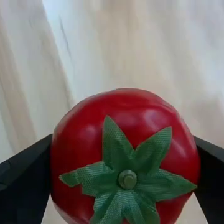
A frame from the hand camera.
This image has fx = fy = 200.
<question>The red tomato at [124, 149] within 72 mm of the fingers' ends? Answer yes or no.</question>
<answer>yes</answer>
